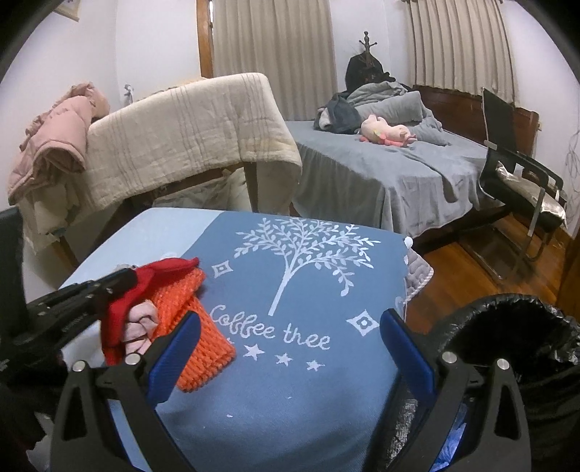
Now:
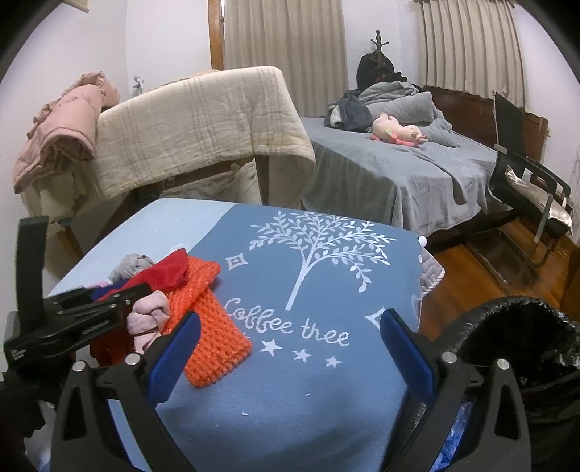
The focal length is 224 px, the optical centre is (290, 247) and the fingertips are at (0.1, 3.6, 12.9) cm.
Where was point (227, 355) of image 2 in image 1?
[211, 360]
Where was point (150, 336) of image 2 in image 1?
[140, 342]
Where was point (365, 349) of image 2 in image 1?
[347, 352]
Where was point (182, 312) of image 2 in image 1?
[170, 319]
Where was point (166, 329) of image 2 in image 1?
[154, 336]
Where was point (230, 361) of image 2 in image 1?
[215, 365]
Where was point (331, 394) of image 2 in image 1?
[312, 396]
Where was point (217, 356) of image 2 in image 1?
[202, 361]
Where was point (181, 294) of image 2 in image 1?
[168, 302]
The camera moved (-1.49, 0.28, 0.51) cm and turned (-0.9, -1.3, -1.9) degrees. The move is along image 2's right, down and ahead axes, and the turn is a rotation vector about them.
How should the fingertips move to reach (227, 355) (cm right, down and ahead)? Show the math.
Same point in image 1: (211, 360)
Lens distortion: too large to triangulate
Depth ≈ 16.8 cm
Right of the camera ≈ -5.3 cm
Down from the camera ≈ 9.2 cm
Offset = (right, down, depth) − fingertips = (-5.3, 9.2, 16.8) − (0.1, 3.6, 12.9) = (-5.4, 5.6, 3.9) cm
Between the fingers? no
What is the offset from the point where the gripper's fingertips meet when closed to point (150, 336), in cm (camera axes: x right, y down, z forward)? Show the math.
Same point in image 1: (140, 342)
Lens distortion: too large to triangulate
Depth ≈ 16.0 cm
Right of the camera ≈ -12.5 cm
Down from the camera ≈ 7.9 cm
Offset = (right, down, depth) − fingertips = (-12.5, 7.9, 16.0) − (0.1, 3.6, 12.9) = (-12.6, 4.3, 3.1) cm
Between the fingers? no
